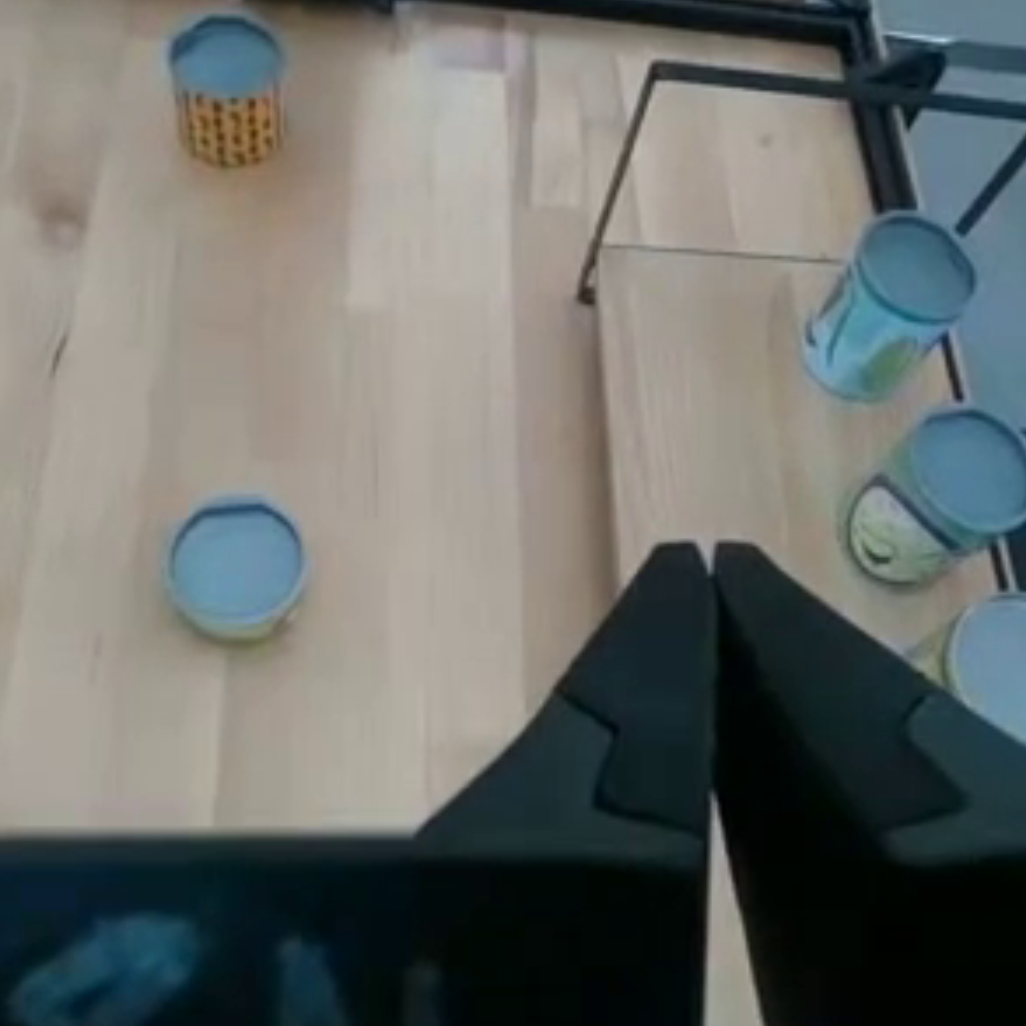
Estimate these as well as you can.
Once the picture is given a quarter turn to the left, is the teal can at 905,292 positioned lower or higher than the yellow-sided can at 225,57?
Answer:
Higher
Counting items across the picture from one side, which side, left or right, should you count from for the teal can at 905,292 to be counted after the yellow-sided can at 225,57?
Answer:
Left
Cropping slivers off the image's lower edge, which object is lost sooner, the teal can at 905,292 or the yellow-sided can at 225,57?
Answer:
The teal can
